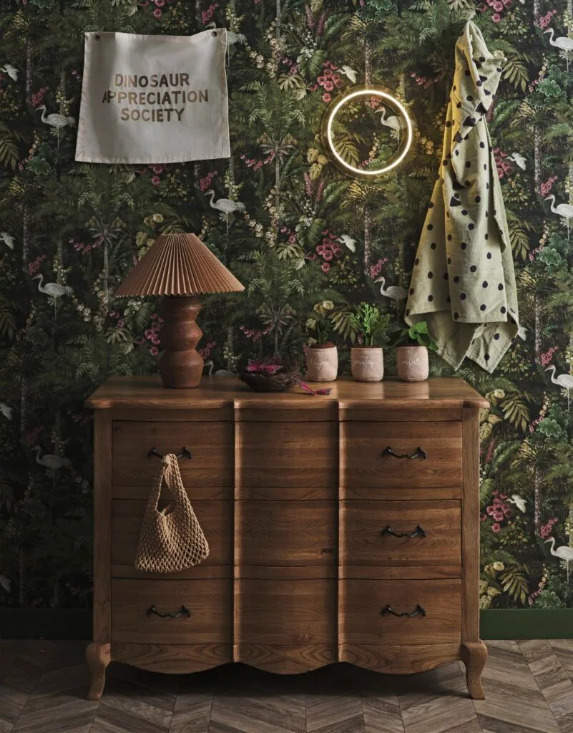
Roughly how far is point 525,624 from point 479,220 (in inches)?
59.6

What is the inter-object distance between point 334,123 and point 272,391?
3.42ft

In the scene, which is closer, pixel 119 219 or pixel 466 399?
pixel 466 399

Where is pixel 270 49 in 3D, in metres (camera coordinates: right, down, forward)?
(-0.06, -1.15, 3.02)

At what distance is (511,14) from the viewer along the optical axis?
301 centimetres

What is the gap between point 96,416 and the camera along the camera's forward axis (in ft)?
8.65

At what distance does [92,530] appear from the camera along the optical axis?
10.5ft

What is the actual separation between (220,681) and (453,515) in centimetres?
97

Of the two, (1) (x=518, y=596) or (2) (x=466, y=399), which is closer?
(2) (x=466, y=399)

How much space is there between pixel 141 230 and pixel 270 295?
1.76ft

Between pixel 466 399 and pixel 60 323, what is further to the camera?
pixel 60 323

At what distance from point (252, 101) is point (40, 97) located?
0.79 meters

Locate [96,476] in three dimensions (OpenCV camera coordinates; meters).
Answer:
(-0.61, 0.35, 2.65)

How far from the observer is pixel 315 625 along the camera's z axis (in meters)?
2.65

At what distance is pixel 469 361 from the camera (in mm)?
3092

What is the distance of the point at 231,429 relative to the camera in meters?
2.63

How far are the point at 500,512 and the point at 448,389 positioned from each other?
0.63 m

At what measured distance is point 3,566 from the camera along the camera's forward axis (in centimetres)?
318

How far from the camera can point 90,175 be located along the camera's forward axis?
10.1 feet

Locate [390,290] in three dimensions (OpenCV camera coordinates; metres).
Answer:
(0.39, -0.28, 3.09)

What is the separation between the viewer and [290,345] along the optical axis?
310cm
